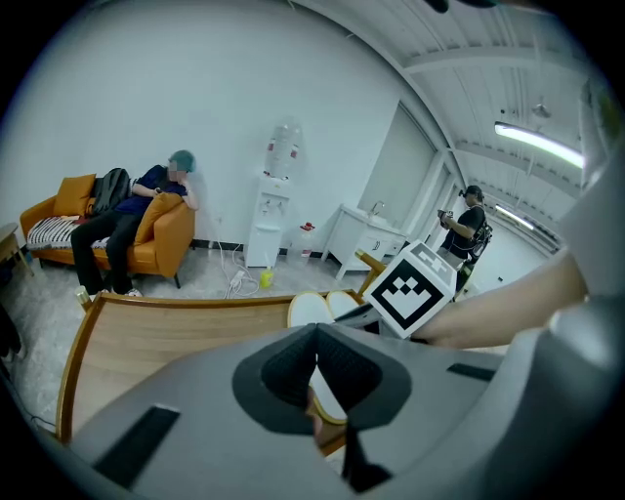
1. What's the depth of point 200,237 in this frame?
1.30 metres
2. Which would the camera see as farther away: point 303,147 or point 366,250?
point 366,250
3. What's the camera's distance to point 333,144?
1.31 metres
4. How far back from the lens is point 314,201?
1.58 metres
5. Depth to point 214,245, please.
1.40 metres
